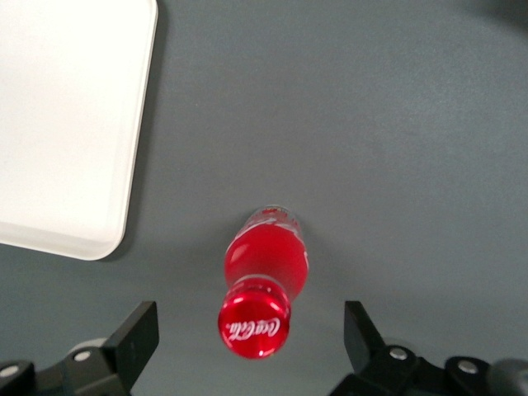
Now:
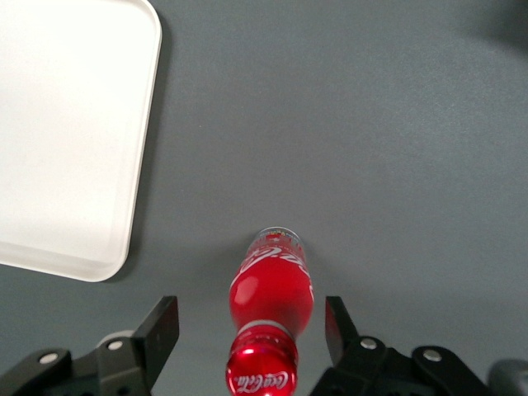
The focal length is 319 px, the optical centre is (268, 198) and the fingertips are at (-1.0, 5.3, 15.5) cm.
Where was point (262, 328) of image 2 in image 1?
[255, 279]
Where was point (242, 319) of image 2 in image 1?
[237, 276]
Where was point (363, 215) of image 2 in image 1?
[359, 193]
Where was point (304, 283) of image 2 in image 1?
[298, 249]
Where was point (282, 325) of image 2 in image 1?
[276, 279]
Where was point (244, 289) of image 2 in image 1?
[239, 250]
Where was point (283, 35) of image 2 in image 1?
[280, 11]
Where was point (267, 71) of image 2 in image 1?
[263, 49]
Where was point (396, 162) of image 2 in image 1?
[392, 139]
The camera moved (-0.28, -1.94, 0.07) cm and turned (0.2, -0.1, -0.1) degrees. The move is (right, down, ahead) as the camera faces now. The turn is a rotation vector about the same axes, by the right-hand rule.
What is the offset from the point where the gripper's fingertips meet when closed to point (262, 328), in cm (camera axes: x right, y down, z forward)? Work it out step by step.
Match in image 1: (255, 279)
Lens distortion: small
Without the rotation = (255, 279) rotated by (-0.2, 0.1, 0.1) degrees = (255, 280)
Shift in y = 280 - 328 = -48 px
Pixels from centre = 280 - 198 = 82 px
Depth = (focal length * move down - pixels from centre * move ahead) / shift = (319 * (-1.94) - 82 * 0.07) / (-48) = (-618.86 - 5.74) / (-48) = -624.6 / (-48) = 13.0 cm
Right of the camera = (x - centre x) * depth / focal length = (262 - 268) * 13.0 / 319 = -0.2 cm
Down from the camera = (y - centre y) * depth / focal length = (328 - 198) * 13.0 / 319 = 5.3 cm
Offset = (right, down, depth) - fingertips = (-0.2, 5.3, 13.0) - (-1.0, 5.3, 15.5) = (0.8, 0.0, -2.5) cm
Between the fingers? yes
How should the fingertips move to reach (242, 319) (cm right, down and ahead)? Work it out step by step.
Match in image 1: (237, 276)
Lens distortion: small
Without the rotation = (237, 276) rotated by (-0.2, 0.1, 0.1) degrees = (237, 277)
Shift in y = 277 - 319 = -42 px
Pixels from centre = 277 - 198 = 79 px
Depth = (focal length * move down - pixels from centre * move ahead) / shift = (319 * (-1.94) - 79 * 0.07) / (-42) = (-618.86 - 5.53) / (-42) = -624.39 / (-42) = 14.9 cm
Right of the camera = (x - centre x) * depth / focal length = (242 - 268) * 14.9 / 319 = -1.2 cm
Down from the camera = (y - centre y) * depth / focal length = (319 - 198) * 14.9 / 319 = 5.7 cm
Offset = (right, down, depth) - fingertips = (-1.2, 5.7, 14.9) - (-1.0, 5.3, 15.5) = (-0.2, 0.4, -0.6) cm
Between the fingers? yes
